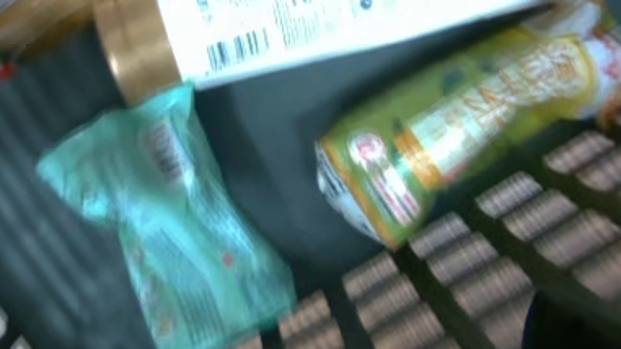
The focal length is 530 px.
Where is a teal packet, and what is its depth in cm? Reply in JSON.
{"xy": [131, 168], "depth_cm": 23.9}
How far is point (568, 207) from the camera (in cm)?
20.9
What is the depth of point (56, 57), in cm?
25.6
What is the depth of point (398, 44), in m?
0.255
